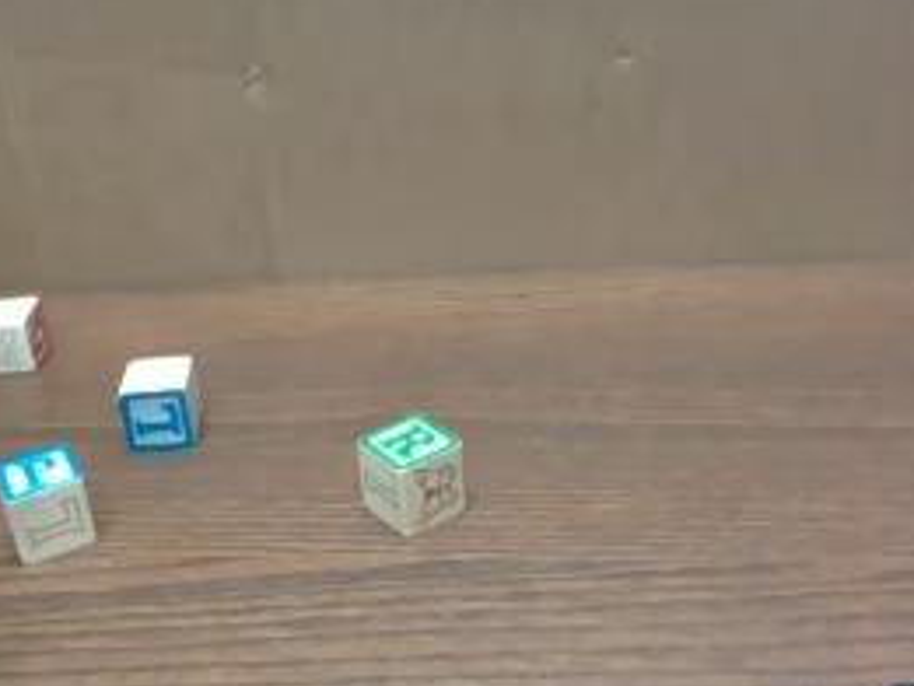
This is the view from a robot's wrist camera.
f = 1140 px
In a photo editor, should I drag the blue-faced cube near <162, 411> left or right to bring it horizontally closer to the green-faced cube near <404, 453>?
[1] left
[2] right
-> 2
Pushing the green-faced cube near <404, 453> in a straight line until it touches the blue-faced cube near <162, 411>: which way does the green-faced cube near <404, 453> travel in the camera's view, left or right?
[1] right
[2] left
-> 2
